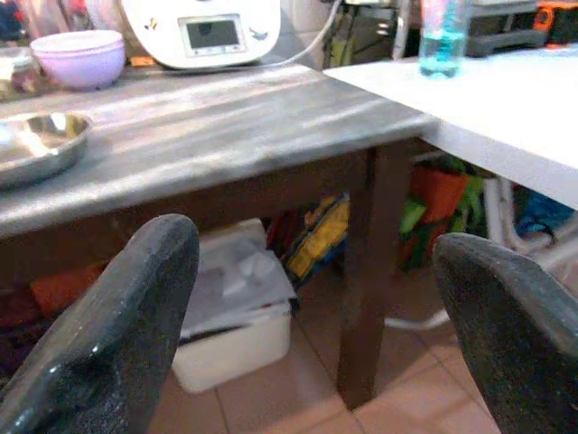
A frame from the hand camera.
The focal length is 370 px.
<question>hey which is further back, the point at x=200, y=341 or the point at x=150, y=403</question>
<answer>The point at x=200, y=341 is the farther one.</answer>
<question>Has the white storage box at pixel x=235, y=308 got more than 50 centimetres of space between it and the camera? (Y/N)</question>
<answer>Y</answer>
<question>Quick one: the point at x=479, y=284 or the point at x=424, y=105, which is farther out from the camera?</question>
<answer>I'd go with the point at x=424, y=105.</answer>
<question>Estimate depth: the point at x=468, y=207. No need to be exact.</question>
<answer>About 104 centimetres from the camera.</answer>
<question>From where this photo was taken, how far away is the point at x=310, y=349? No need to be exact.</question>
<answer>It's about 100 centimetres away.</answer>
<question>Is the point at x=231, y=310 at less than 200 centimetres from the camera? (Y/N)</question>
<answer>Y</answer>
